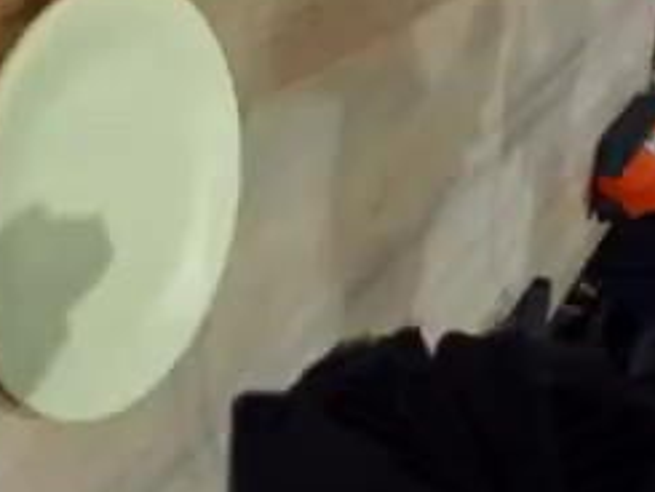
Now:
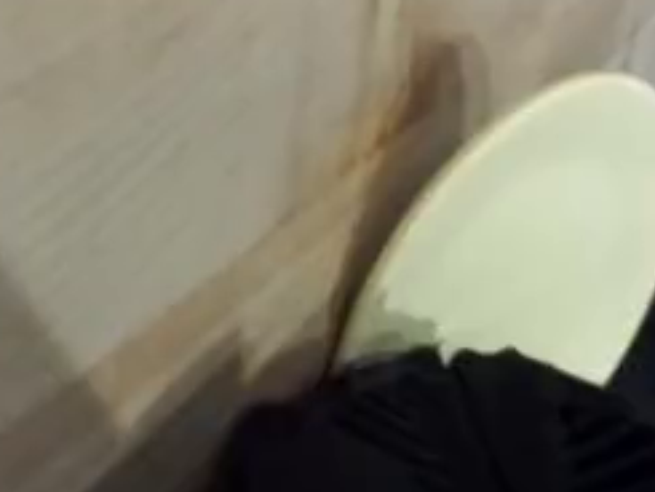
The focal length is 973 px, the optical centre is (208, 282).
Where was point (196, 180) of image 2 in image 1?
out of view
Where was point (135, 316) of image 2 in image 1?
out of view
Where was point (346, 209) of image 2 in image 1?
out of view
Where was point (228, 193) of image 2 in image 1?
out of view
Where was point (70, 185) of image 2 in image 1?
out of view
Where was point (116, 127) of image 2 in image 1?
out of view
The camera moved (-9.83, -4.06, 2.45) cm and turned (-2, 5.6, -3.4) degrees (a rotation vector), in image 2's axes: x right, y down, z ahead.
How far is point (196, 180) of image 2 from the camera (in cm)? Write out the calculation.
Same point in image 1: out of view, so can't triangulate
Depth ~ 11.9 cm
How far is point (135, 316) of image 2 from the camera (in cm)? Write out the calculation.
Same point in image 1: out of view, so can't triangulate
Depth ~ 11.4 cm
